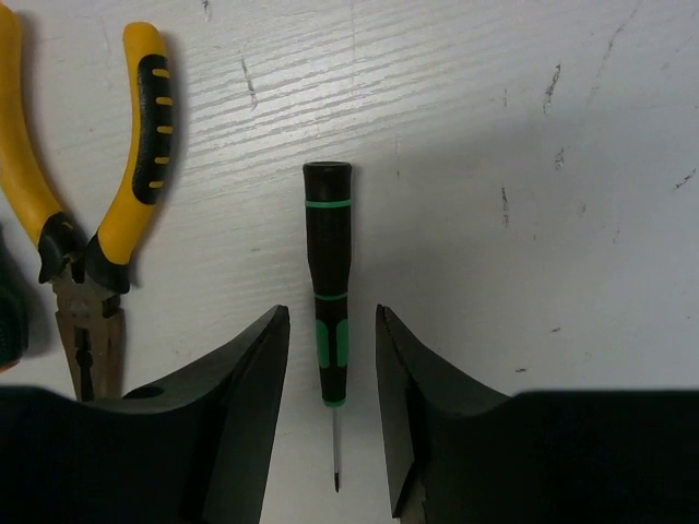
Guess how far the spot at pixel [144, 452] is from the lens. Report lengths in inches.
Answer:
2.0in
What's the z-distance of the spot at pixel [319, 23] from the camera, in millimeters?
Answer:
146mm
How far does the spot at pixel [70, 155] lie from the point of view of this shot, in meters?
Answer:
0.162m
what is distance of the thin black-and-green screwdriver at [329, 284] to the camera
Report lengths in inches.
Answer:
6.2in
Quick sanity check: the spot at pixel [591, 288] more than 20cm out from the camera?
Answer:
no
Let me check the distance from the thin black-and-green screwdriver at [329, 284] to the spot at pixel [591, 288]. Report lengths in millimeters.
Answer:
103mm
